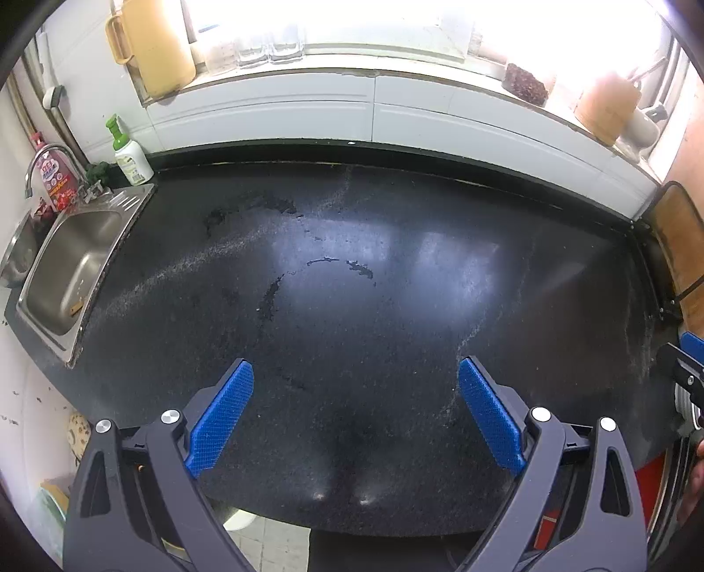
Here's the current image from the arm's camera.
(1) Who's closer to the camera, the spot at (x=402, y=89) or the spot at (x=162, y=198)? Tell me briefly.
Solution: The spot at (x=402, y=89), it seems.
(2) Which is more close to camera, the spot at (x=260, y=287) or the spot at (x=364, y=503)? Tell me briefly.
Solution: Looks like the spot at (x=364, y=503).
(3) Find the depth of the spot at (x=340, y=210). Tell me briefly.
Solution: 38.0 centimeters from the camera.
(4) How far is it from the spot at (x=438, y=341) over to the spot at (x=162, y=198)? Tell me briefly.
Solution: 53.7 centimeters
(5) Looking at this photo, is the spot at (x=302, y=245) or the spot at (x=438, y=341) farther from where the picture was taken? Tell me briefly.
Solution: The spot at (x=302, y=245), I'd say.
